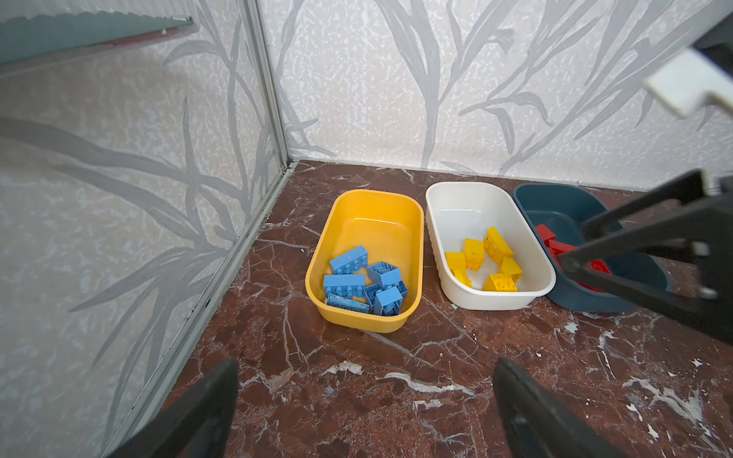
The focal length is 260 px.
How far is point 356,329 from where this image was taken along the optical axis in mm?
384

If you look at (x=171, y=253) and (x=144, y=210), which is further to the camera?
(x=171, y=253)

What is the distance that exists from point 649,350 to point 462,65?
0.555 m

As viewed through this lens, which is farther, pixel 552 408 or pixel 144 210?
pixel 144 210

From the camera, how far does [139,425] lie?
12.72 inches

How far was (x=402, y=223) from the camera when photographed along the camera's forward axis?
519mm

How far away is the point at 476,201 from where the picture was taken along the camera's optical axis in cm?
53.9

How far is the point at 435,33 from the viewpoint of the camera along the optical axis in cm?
51.5

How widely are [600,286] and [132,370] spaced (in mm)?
530

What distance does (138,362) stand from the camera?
36.0 cm

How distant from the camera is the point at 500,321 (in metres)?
0.393

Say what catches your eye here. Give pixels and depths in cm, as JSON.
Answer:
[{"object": "teal tub", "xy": [587, 303], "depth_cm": 37.5}, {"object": "yellow tub", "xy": [359, 319], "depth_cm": 33.2}, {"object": "white tub", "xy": [495, 303], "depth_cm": 37.2}, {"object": "marble floor", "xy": [396, 377], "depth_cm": 34.0}]

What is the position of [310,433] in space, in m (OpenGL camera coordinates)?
(-0.063, -0.224, -0.299)

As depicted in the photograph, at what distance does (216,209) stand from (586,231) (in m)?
0.553

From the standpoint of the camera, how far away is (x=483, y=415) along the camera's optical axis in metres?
0.313

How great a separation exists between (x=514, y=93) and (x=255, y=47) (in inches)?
22.48

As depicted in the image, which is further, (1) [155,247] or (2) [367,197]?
(2) [367,197]

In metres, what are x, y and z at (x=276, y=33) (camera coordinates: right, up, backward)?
(-0.189, 0.389, -0.547)
